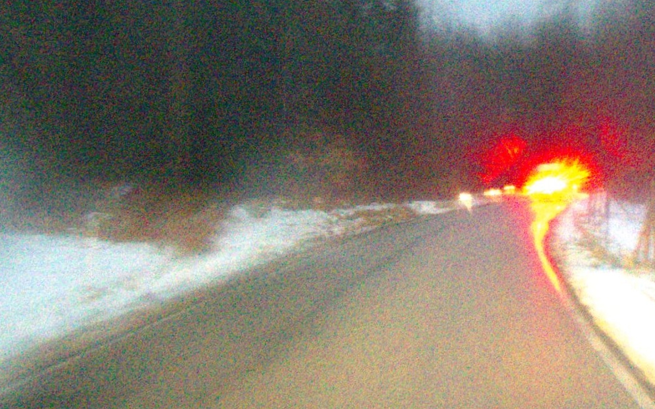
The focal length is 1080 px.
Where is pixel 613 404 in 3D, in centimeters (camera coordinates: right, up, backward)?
(207, -139, -771)

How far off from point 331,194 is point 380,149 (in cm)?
3071

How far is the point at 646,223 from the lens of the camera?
68.5 ft

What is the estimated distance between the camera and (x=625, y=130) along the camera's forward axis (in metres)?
25.0

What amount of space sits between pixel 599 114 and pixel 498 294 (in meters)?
10.1

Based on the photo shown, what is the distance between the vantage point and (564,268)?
20.5 meters

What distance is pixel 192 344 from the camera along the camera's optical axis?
37.8 ft

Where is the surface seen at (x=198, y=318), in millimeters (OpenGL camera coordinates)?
(-1643, -1405, -14285)

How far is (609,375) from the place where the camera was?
8.74 metres

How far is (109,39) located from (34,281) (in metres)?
40.2

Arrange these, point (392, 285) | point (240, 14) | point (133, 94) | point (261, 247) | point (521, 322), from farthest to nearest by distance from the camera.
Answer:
point (240, 14), point (133, 94), point (261, 247), point (392, 285), point (521, 322)

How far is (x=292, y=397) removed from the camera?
27.0ft

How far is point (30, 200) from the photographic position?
44201 mm

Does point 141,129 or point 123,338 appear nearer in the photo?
point 123,338

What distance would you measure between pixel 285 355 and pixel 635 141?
51.9ft

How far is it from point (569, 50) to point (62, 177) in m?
23.7

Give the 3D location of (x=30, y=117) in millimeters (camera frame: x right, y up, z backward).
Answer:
(-10424, 2948, -39653)

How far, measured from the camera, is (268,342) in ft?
36.7

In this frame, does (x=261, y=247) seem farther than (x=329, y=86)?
No

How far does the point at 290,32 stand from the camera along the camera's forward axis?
70481mm

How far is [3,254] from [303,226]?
11581mm

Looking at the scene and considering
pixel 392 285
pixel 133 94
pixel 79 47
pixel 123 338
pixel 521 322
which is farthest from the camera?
pixel 133 94

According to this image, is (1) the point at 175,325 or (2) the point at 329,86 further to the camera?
(2) the point at 329,86
